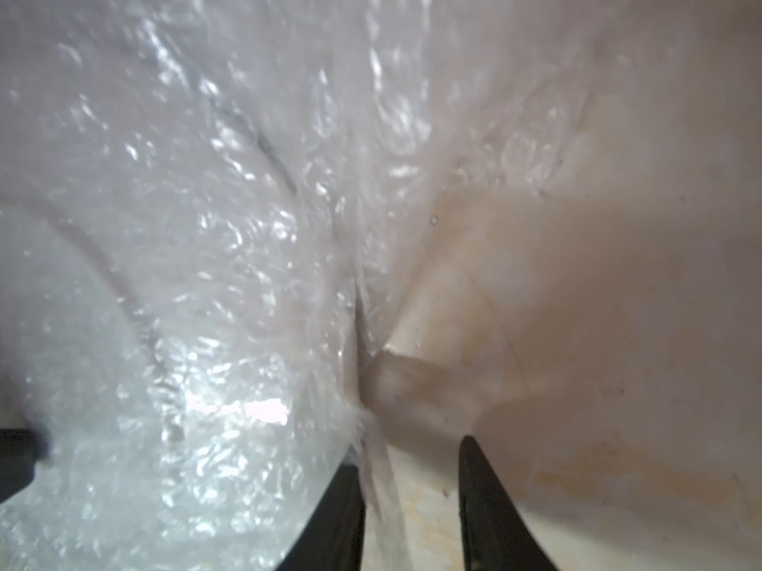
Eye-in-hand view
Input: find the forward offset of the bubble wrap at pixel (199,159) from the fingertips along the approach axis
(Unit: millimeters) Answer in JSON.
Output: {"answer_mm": 29}
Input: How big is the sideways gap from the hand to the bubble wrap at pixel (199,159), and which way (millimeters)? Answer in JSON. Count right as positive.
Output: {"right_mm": -56}
